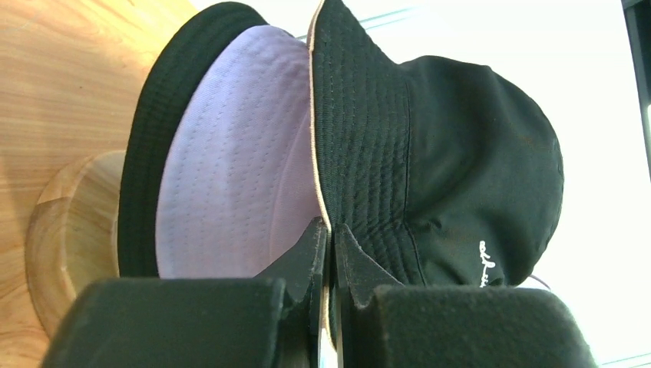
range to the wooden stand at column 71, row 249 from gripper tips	0.158 m.
